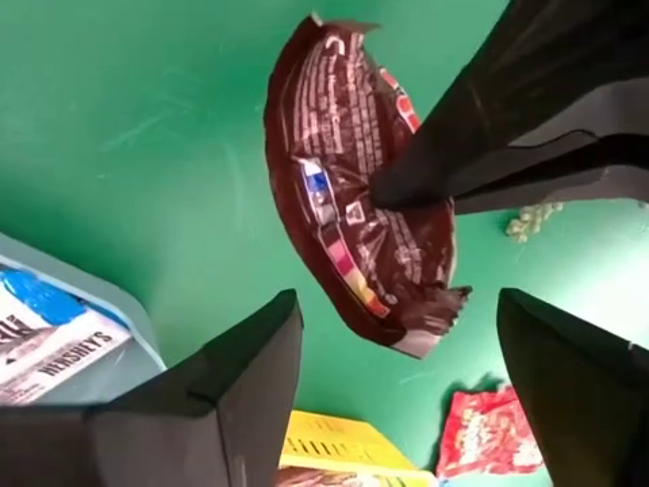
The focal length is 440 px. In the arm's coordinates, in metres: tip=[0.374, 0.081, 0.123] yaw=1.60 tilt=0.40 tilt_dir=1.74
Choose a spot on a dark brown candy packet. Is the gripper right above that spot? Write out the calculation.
Dark brown candy packet: pixel (354, 203)
Where the gripper would land: (396, 317)
Error right in the picture ≈ -0.004 m
Error up in the picture ≈ 0.026 m
Picture right, in the arm's axes = (cos(yaw), sin(yaw)) = (cos(1.60), sin(1.60)) = (-0.029, 1.000)
Picture up, in the arm's axes = (-sin(yaw), cos(yaw)) = (-1.000, -0.029)
Move = error right * picture right + error up * picture up = -0.004 * (-0.029, 1.000) + 0.026 * (-1.000, -0.029) = (-0.026, -0.005) m
Goal = tip + move = (0.374, 0.081) + (-0.026, -0.005) = (0.348, 0.076) m
Length of the move = sqrt((-0.026)^2 + (-0.005)^2) = 0.026 m
Lined up (within 0.02 m)? 0.026 >= 0.02, so no
